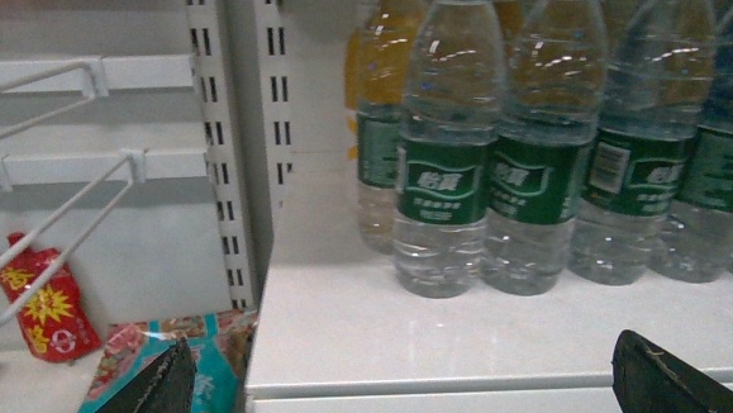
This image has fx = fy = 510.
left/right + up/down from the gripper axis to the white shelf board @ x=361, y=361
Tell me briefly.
Move 4 millimetres to the left and 151 millimetres down.
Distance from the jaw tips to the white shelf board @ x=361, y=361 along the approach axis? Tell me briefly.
164 millimetres or so.
